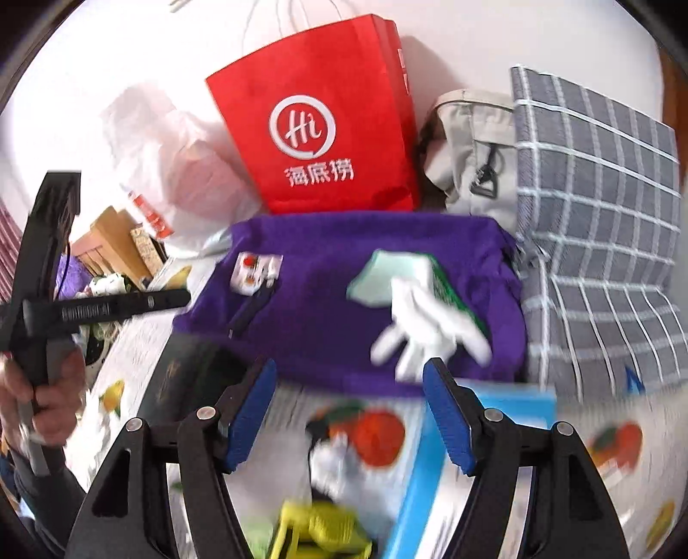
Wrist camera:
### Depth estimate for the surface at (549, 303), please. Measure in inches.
Approximately 7 inches.

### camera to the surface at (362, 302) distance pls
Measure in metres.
Close to 0.27 metres.

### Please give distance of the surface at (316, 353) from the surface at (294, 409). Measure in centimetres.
6 centimetres

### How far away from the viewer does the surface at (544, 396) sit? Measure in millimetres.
It's roughly 125 millimetres from the lens.

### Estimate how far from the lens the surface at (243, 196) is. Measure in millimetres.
The depth is 381 millimetres.

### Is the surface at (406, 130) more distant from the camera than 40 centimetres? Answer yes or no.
no

